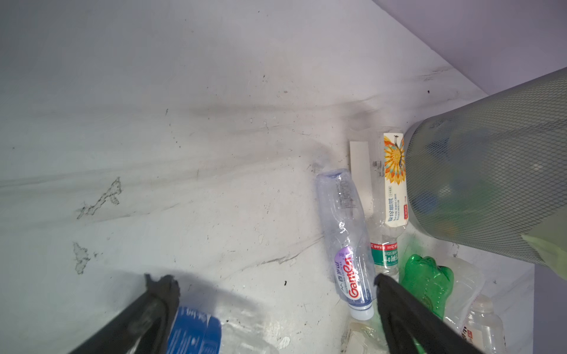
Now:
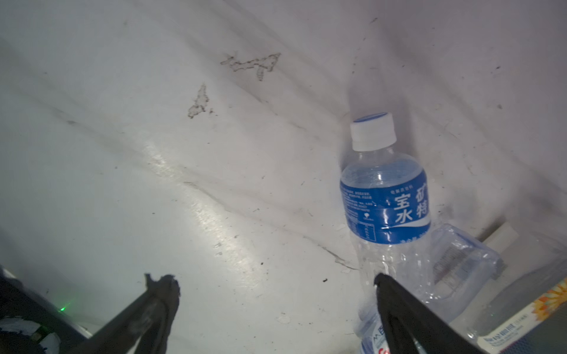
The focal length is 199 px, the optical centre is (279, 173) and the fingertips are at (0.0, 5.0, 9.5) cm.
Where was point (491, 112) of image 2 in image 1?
[284, 97]
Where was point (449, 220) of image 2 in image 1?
[322, 169]
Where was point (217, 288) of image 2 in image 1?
out of view
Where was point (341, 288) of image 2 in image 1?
[301, 276]
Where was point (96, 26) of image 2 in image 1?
out of view
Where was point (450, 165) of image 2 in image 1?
[290, 141]
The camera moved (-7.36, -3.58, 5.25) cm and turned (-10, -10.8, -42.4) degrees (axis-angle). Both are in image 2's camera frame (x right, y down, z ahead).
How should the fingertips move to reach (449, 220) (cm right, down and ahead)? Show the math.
Match in image 1: (322, 169)
Lens distortion: small
Without the rotation = (322, 169) rotated by (10, 10.8, 42.4) degrees = (364, 182)
Disparity in x = 364 - 449 = -85 px
Pixels from centre = 364 - 279 = 85 px
Depth = (focal length · move right - pixels from centre · move ahead) / disparity = (199 · (-7.36) - 85 · 5.25) / (-85) = (-1464.64 - 446.25) / (-85) = -1910.89 / (-85) = 22.5 cm
Right of the camera ≈ 19.2 cm
Down from the camera ≈ 4.9 cm
Offset = (right, down, depth) - fingertips = (19.2, 4.9, 22.5) - (0.0, 5.0, 9.5) = (19.2, -0.1, 13.0) cm
Between the fingers? no
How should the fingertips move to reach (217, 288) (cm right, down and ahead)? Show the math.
Match in image 1: out of view, so can't triangulate
Depth by eye ≈ 21.6 cm
Right of the camera ≈ -6.7 cm
Down from the camera ≈ 11.7 cm
Offset = (right, down, depth) - fingertips = (-6.7, 11.7, 21.6) - (0.0, 5.0, 9.5) = (-6.7, 6.7, 12.1) cm
Between the fingers? no
